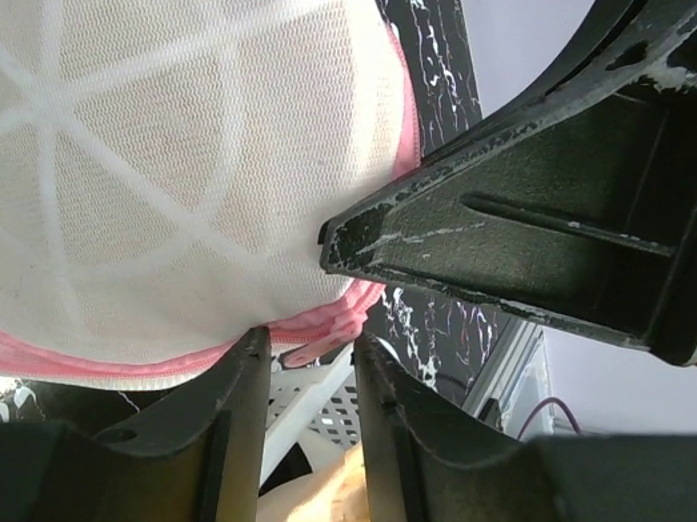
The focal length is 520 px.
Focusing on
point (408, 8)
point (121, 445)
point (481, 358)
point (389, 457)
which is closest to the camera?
point (121, 445)

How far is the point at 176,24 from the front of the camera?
4.05 inches

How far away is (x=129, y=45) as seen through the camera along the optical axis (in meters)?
0.10

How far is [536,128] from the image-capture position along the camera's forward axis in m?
0.12

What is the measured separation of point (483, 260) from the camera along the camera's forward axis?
12.8 centimetres

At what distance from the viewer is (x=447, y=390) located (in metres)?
0.61

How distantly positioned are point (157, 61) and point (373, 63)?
4.5cm

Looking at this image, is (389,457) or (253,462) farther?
(253,462)

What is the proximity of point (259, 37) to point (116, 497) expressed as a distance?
89mm

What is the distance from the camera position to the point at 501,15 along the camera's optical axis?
630mm

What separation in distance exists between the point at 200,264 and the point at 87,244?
28 mm

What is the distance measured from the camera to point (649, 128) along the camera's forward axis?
0.13m

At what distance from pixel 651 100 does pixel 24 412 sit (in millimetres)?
276

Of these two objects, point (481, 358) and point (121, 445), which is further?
point (481, 358)

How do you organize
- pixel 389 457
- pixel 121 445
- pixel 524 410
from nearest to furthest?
pixel 121 445 < pixel 389 457 < pixel 524 410

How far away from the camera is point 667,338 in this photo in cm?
12.2

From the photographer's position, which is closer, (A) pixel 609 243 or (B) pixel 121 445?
(B) pixel 121 445

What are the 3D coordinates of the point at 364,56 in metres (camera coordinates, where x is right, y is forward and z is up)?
(0.003, 0.108, 0.042)

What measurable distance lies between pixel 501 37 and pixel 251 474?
2.149ft

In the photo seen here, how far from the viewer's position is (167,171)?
0.11 m

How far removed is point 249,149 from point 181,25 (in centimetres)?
2.8

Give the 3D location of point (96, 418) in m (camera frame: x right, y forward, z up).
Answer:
(-0.135, 0.268, -0.085)

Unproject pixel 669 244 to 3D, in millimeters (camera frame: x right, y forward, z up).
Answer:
(73, 121, 4)
